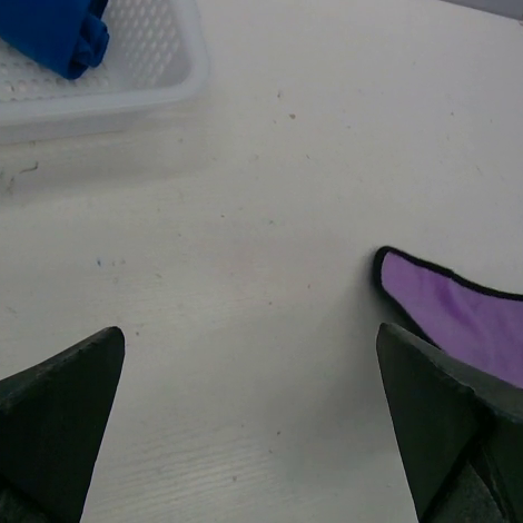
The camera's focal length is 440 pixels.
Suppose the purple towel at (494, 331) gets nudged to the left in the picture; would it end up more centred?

yes

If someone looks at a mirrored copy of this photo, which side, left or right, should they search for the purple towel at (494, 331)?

left

